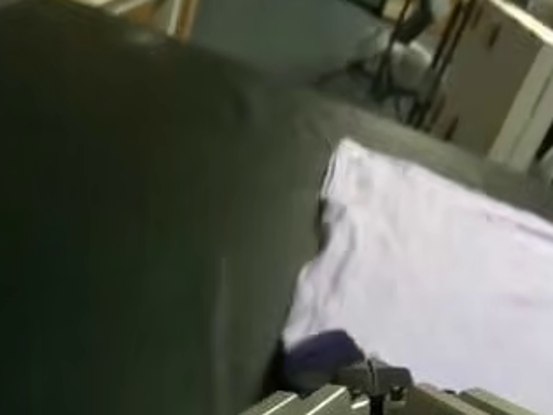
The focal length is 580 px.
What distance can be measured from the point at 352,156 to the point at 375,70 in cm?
333.3

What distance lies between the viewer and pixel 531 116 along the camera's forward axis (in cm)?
133.7

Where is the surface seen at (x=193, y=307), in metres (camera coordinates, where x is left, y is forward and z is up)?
(0.045, 0.327, -0.056)

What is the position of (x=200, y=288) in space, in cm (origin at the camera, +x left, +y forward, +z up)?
(4.3, 34.3, -4.7)

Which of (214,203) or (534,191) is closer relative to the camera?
(214,203)

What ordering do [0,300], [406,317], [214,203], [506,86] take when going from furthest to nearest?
[506,86], [214,203], [406,317], [0,300]

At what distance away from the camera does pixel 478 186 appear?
2.019 feet

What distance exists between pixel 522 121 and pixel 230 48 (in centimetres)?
231.7

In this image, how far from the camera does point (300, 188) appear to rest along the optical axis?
0.483m

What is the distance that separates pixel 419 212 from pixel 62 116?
0.989 ft

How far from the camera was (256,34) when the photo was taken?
380.9 centimetres

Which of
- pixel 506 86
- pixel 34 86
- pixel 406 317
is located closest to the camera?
pixel 406 317

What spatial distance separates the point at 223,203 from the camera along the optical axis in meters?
0.427

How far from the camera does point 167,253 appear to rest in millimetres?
361

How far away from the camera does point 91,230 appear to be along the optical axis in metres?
0.359

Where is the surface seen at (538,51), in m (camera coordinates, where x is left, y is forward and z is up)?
(-0.605, 1.282, 0.361)

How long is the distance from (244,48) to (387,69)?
0.865 meters

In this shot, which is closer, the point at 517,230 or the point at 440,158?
the point at 517,230

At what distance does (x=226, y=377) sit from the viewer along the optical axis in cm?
29.1

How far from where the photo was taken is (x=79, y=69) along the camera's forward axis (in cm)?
54.4

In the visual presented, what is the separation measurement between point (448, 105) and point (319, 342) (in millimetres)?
1692

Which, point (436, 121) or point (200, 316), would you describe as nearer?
point (200, 316)

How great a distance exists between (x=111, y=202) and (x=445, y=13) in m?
3.359
